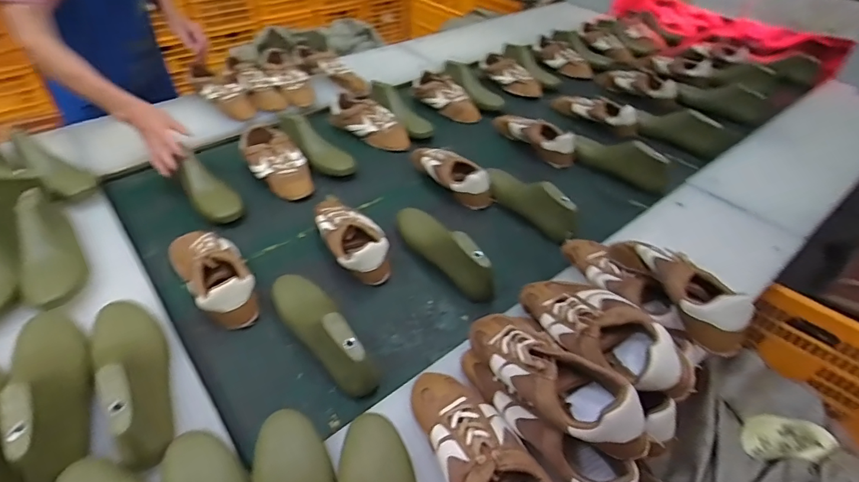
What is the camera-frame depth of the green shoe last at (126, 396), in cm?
58.9
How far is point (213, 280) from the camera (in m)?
0.75
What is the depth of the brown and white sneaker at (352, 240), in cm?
87.4
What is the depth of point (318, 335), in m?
0.66
